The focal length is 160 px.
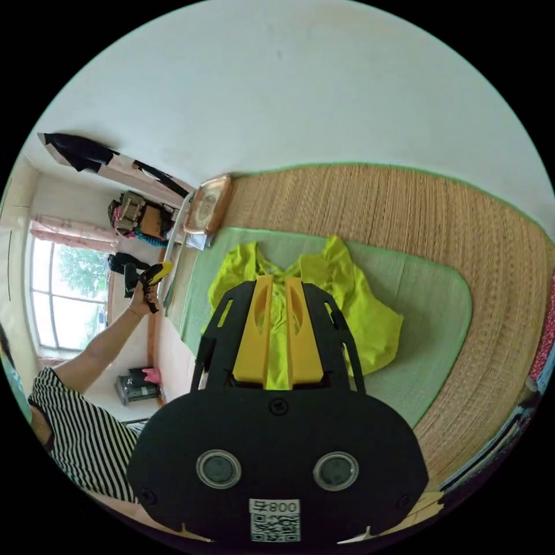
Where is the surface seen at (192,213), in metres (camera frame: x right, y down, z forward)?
(-0.582, -0.459, 0.942)

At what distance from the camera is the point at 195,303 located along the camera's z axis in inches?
33.86

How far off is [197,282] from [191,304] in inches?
5.67

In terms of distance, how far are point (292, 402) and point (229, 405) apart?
2.1 cm

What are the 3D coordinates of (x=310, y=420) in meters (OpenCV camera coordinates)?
(0.010, 0.045, 0.041)

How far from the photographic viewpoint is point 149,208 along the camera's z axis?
1.780 meters

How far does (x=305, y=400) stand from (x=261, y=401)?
0.59 inches

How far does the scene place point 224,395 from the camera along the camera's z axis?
1.85 inches

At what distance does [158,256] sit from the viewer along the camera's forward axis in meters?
2.650

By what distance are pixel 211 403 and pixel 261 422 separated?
0.060ft

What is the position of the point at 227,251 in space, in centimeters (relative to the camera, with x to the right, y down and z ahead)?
(-24.9, -14.6, 74.1)

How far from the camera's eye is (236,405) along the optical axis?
4.4cm

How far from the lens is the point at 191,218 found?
0.943 metres

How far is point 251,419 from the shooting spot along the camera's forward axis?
0.041 m

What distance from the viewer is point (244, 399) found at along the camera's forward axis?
46 mm

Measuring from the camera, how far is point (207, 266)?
2.702ft
